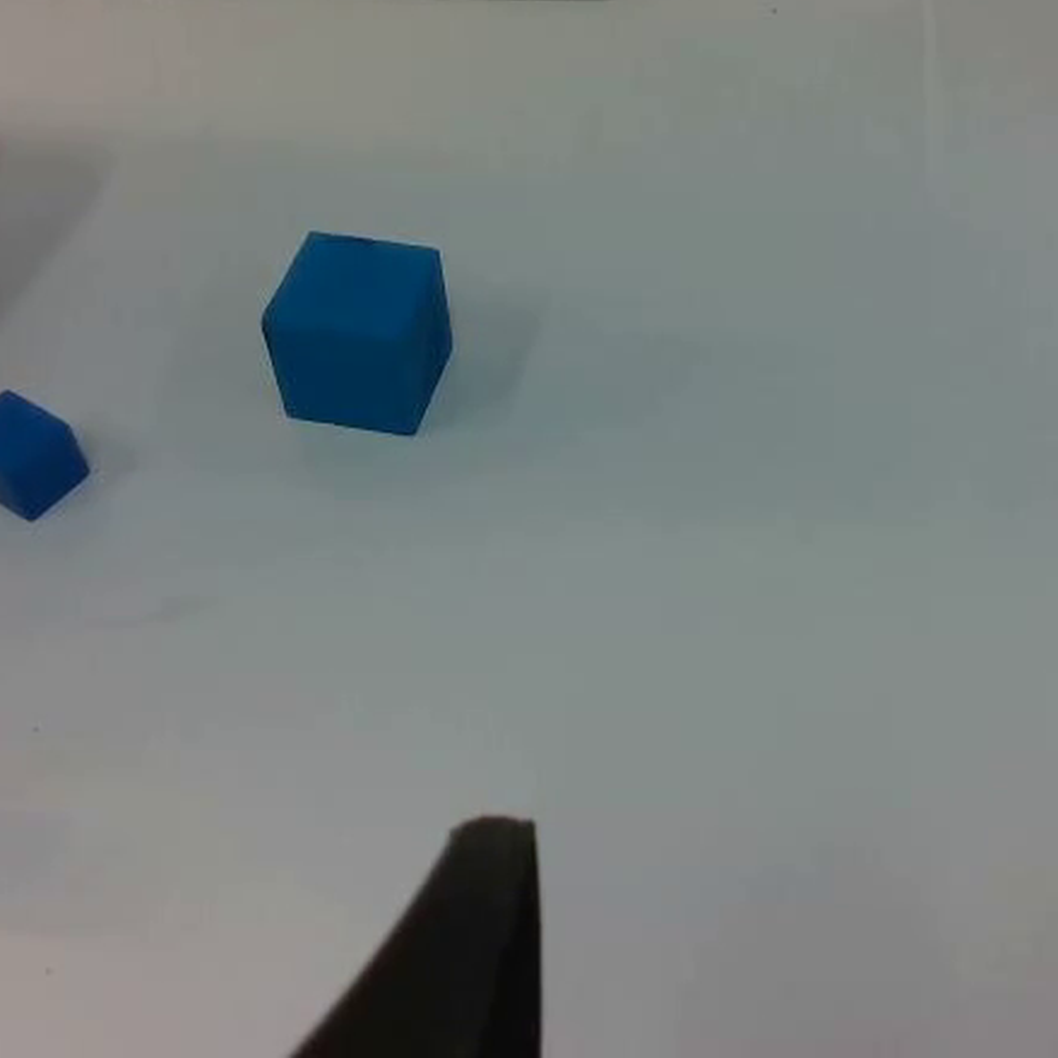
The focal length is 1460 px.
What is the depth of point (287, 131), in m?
0.656
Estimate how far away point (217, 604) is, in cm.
48.6
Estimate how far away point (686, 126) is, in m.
0.649
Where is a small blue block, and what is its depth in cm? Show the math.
Pixel: (354, 323)
Endpoints: (343, 423), (370, 242)
Size in pixels = √((370 - 343)² + (423 - 242)²) = 183 px
Physical size ≈ 6.5 cm
Depth = focal length · physical size / size in pixels = 1460 · 6.5 / 183 = 51.9 cm
